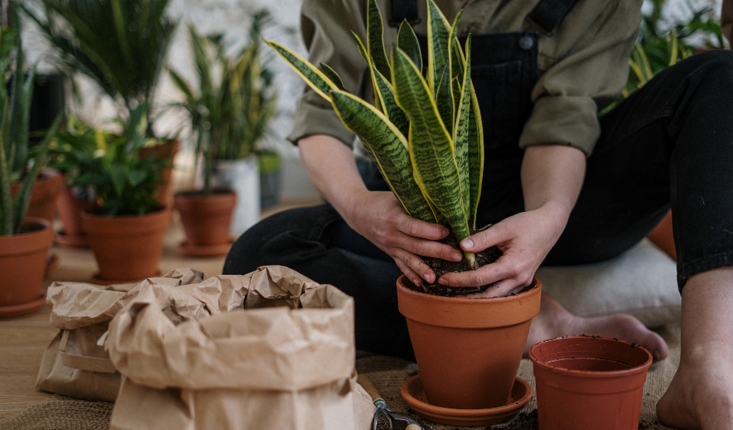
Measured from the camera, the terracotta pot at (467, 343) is 90.7 cm away.
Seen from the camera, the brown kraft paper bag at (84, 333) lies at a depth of 101.1 cm.
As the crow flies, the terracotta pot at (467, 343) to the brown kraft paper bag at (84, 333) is 49.6 cm.
